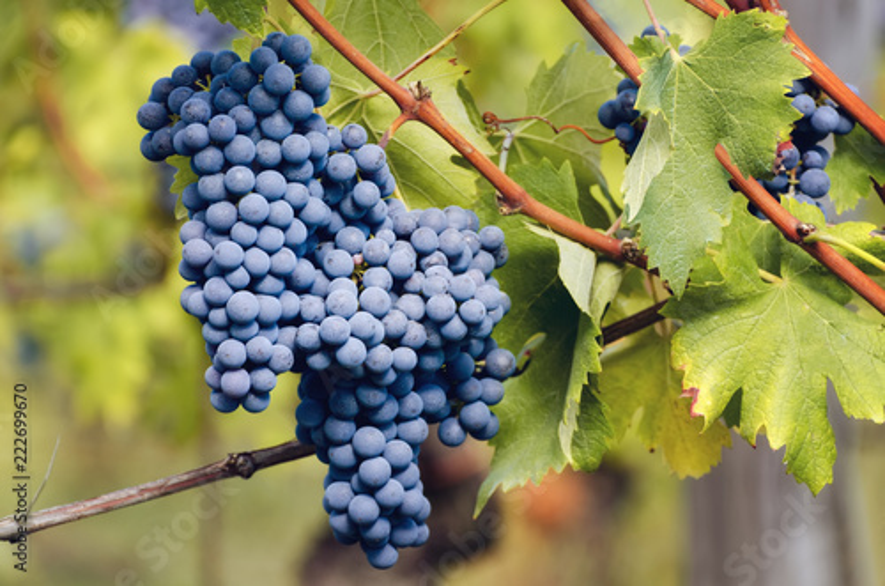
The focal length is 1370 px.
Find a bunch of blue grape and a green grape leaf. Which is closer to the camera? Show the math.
Bunch of blue grape: at (330, 284), depth: about 51.6 cm
Green grape leaf: at (554, 360), depth: about 58.9 cm
Compare the depths: 51.6 < 58.9
Closer: bunch of blue grape
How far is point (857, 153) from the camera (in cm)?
60.4
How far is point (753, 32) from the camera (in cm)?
53.1
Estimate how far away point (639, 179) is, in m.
0.535
